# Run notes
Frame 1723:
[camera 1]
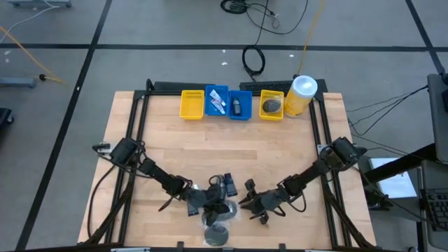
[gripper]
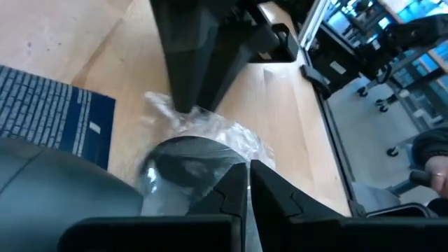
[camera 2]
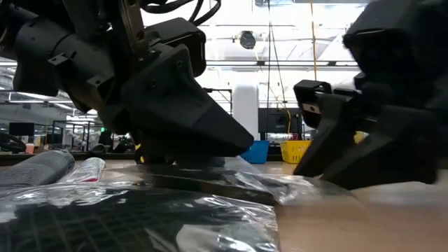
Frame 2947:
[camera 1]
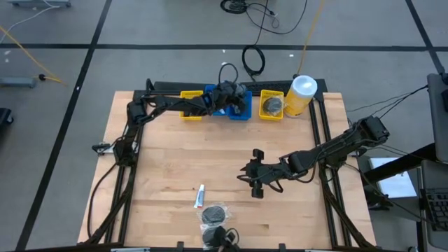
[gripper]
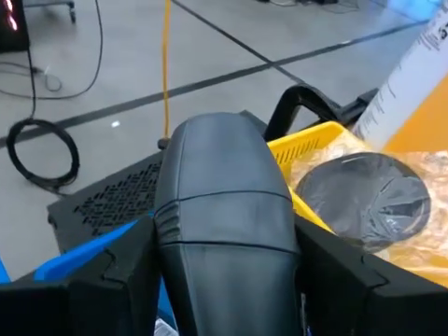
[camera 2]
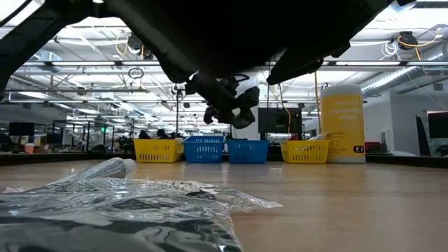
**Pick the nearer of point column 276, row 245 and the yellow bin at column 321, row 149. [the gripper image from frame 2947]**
Point column 276, row 245.

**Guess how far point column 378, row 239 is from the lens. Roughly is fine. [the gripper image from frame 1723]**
36 mm.

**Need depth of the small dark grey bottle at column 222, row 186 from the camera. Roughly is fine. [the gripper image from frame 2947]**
85 mm.

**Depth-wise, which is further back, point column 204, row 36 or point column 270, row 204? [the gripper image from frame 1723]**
Point column 204, row 36.

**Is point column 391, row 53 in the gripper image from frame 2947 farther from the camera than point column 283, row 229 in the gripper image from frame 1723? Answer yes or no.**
Yes.

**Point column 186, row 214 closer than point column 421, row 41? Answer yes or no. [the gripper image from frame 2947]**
Yes.

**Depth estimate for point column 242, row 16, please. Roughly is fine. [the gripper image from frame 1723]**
139 mm.

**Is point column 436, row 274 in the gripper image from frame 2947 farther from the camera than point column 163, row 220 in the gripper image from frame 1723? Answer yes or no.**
Yes.

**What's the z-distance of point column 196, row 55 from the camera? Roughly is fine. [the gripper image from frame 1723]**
117 mm.

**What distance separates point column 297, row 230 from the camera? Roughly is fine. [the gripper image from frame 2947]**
92 mm.

